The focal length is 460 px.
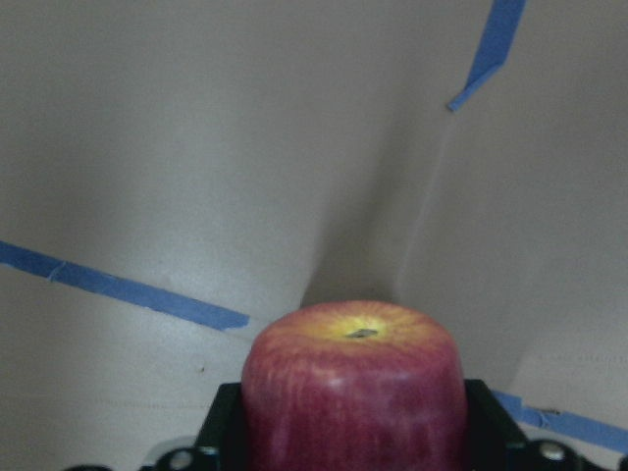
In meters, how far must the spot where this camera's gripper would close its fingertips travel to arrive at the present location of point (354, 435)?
0.032

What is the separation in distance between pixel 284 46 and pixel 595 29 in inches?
3.99

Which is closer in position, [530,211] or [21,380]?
[530,211]

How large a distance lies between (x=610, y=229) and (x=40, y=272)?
0.218 m

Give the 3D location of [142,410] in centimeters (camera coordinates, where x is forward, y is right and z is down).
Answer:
(19.6, -7.4, 7.5)

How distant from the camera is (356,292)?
0.568ft

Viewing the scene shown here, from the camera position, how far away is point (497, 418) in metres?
0.121

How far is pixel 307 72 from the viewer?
0.520ft

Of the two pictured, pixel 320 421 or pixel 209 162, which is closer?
pixel 320 421

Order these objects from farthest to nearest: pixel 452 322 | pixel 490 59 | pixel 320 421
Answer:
pixel 452 322 → pixel 490 59 → pixel 320 421

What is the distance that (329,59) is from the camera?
15.7cm

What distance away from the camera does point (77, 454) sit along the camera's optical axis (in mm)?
205

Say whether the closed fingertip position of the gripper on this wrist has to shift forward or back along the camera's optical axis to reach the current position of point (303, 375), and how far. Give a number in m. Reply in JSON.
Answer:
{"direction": "back", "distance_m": 0.024}

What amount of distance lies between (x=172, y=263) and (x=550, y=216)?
0.464 feet

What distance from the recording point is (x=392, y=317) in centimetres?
16.8

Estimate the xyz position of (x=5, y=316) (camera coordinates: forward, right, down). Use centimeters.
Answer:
(19.5, -13.3, 3.4)

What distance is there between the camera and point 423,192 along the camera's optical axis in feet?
0.531

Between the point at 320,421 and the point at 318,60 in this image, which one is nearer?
the point at 320,421

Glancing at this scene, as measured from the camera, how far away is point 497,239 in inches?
6.39

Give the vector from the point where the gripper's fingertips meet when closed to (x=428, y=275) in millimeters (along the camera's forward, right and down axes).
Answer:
(8, 29, -44)

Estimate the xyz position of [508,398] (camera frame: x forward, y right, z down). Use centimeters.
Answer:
(17.4, 7.4, 6.2)

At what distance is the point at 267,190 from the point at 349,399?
80 mm

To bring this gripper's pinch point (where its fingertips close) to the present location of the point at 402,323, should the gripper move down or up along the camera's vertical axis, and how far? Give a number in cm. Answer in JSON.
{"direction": "up", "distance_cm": 2.7}

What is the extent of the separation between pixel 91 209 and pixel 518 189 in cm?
16.0

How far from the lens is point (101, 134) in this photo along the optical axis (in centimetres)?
17.2

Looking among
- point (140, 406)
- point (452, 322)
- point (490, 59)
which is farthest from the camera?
point (140, 406)

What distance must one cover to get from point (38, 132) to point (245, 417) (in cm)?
13.4
